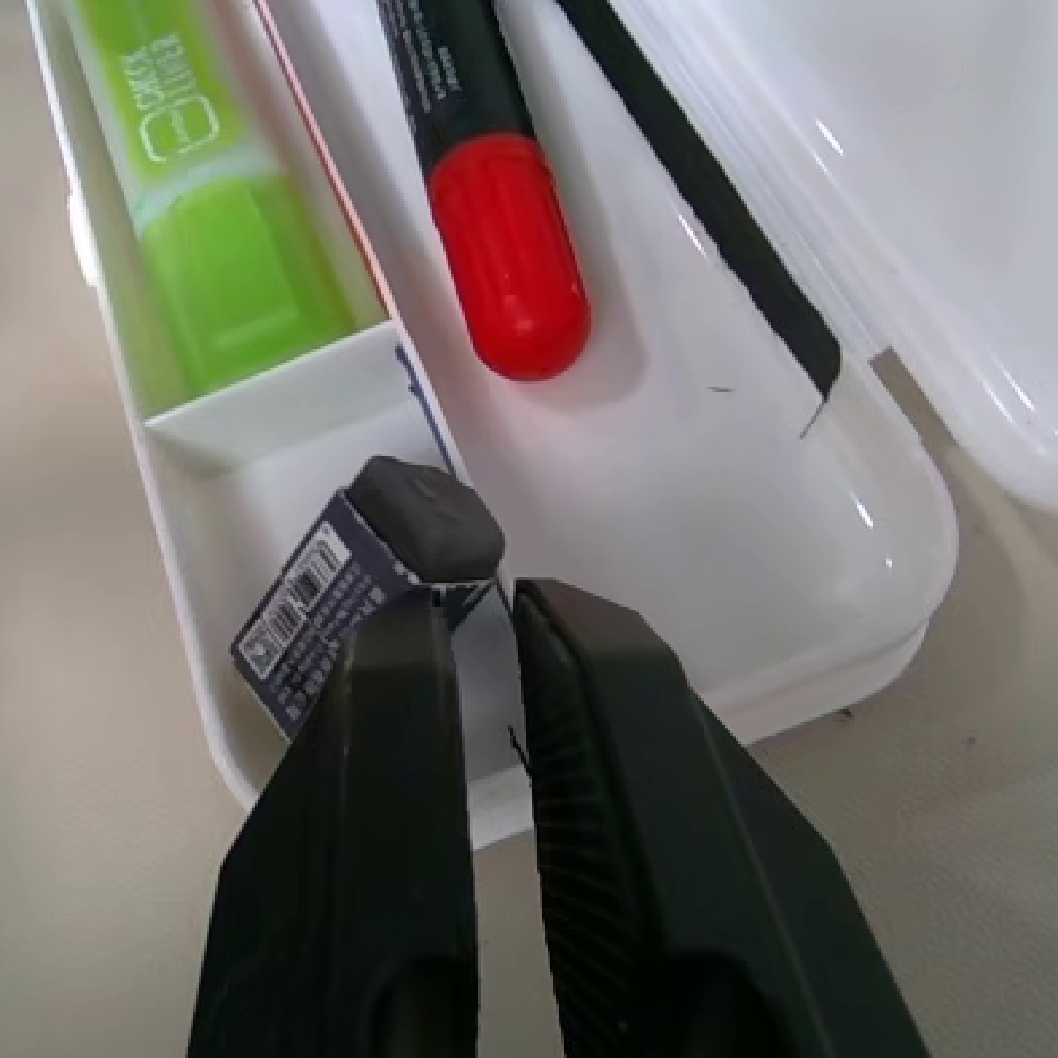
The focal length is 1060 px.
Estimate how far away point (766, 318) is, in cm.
13.1
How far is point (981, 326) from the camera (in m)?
0.115
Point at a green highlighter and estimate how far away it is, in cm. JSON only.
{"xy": [245, 283], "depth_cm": 13.5}
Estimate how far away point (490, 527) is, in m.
0.108
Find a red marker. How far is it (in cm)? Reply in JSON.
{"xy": [484, 162], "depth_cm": 13.6}
